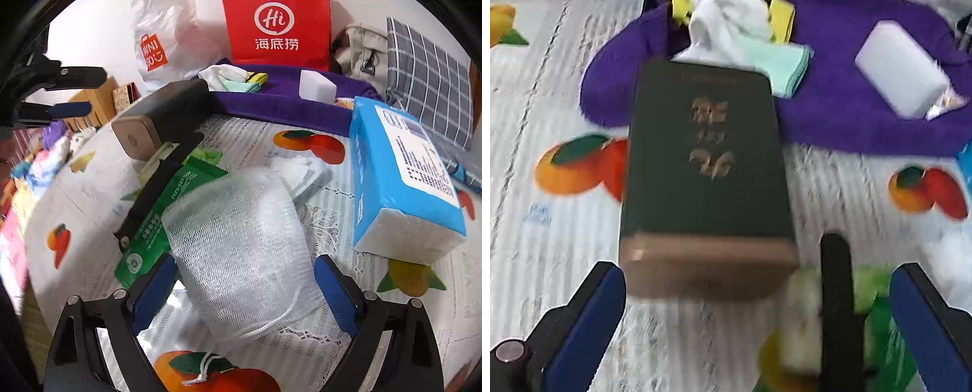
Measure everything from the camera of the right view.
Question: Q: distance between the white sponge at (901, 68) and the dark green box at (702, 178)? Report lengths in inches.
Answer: Approximately 8.8in

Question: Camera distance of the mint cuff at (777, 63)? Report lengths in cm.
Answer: Approximately 29.8cm

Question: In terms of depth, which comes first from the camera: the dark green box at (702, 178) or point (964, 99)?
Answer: The dark green box at (702, 178)

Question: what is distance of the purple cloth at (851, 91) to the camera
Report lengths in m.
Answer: Approximately 0.332m

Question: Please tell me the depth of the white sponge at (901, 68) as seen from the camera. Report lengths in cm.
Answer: Approximately 31.1cm

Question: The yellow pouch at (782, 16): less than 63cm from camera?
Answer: Yes

